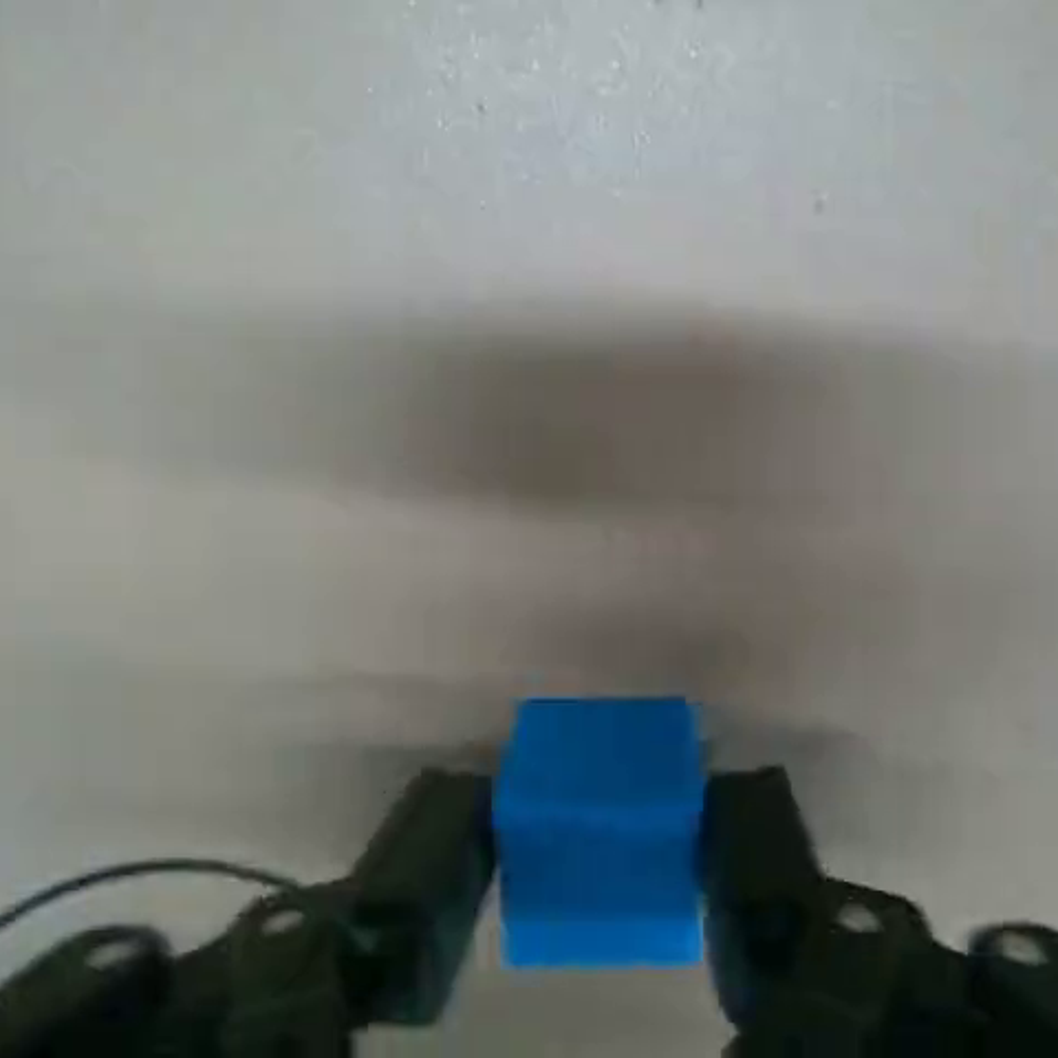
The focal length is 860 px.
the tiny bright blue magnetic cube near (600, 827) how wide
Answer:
31 mm
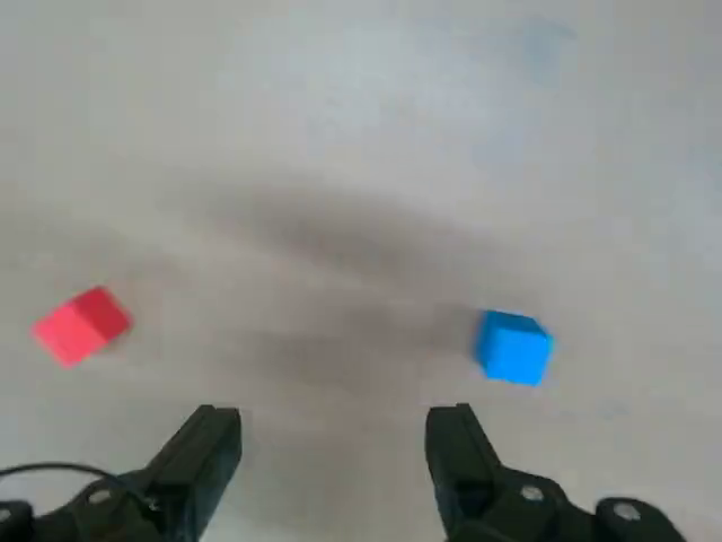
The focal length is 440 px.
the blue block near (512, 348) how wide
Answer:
54 mm
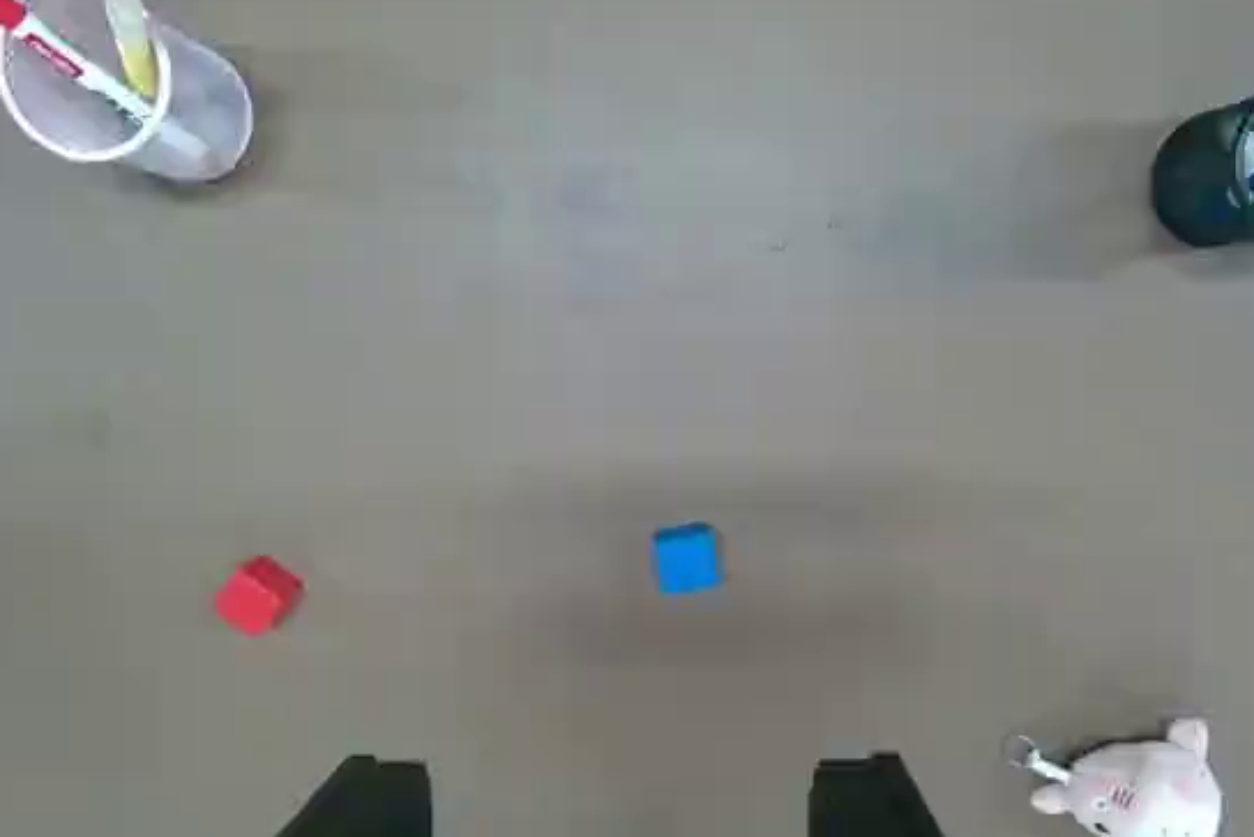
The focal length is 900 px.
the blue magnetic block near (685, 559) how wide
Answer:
45 mm
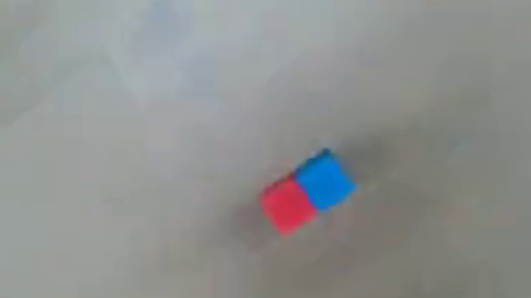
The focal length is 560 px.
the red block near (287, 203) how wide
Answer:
36 mm
